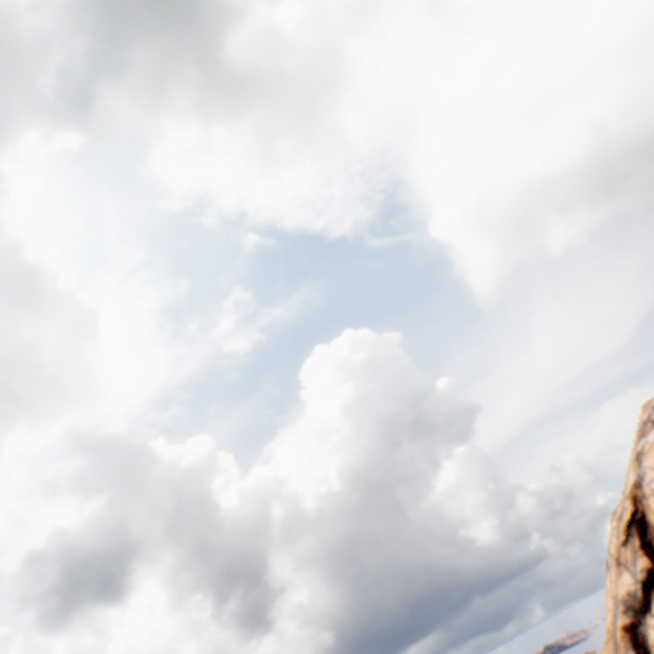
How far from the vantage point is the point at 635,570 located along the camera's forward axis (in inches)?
594

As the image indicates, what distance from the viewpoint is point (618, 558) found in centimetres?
1584

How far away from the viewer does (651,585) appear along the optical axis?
575 inches

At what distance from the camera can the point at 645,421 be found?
54.5 ft
